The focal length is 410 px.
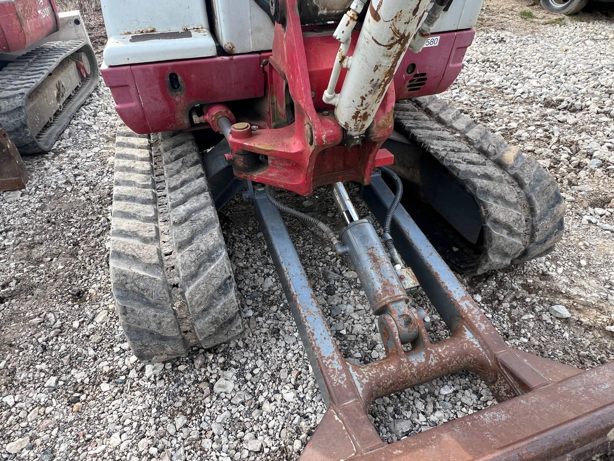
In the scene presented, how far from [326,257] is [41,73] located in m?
4.05

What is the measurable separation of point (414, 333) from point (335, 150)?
0.91m

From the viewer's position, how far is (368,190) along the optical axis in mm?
2736

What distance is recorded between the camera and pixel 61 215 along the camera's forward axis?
351 cm

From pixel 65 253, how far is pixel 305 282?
2.08m

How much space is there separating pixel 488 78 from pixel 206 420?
5994 millimetres

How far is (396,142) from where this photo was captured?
277cm

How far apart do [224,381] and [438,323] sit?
1.28 m

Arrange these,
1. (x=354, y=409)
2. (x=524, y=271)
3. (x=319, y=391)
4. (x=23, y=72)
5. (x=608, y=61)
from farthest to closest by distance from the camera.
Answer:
(x=608, y=61)
(x=23, y=72)
(x=524, y=271)
(x=319, y=391)
(x=354, y=409)

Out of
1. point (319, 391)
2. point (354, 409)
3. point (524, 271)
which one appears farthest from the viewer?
point (524, 271)

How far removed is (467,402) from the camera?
2.08 metres

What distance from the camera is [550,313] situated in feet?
8.29

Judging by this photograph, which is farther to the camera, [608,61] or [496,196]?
[608,61]

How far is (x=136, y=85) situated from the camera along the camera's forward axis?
6.93ft

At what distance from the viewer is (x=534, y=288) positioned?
2.68 metres

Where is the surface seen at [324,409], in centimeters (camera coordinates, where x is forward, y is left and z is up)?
(204, -9, -89)

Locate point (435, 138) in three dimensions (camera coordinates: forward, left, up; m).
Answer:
(2.62, -0.81, 0.58)

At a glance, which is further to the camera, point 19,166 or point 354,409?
point 19,166

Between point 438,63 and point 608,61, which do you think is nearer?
point 438,63

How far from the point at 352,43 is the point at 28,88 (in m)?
4.04

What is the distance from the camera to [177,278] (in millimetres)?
1865

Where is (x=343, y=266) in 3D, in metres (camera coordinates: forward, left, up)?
(2.86, -0.25, -0.25)

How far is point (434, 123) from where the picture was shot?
2.85 meters
